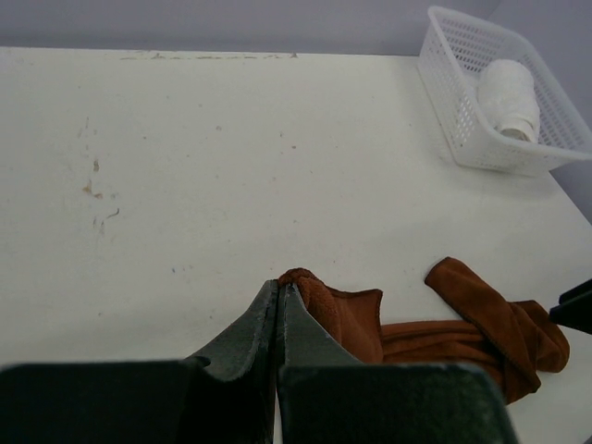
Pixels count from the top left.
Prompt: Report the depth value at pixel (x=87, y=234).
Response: about 0.366 m

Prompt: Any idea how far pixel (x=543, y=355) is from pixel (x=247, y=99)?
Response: about 0.527 m

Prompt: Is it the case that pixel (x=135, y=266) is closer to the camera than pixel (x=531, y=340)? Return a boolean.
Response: true

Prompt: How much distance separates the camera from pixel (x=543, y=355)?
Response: about 0.442 m

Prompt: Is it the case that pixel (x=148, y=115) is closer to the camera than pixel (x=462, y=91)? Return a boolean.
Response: true

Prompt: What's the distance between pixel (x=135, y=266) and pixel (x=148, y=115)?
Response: about 0.214 m

